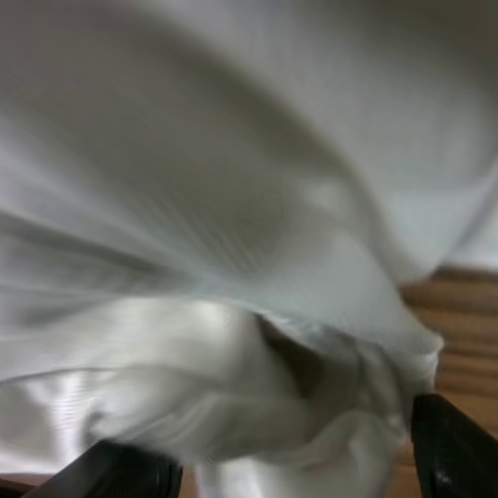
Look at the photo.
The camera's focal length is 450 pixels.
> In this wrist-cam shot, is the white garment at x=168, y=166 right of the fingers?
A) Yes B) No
B
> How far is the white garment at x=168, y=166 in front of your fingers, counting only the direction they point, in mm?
13mm
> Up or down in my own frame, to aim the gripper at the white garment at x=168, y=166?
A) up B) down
A
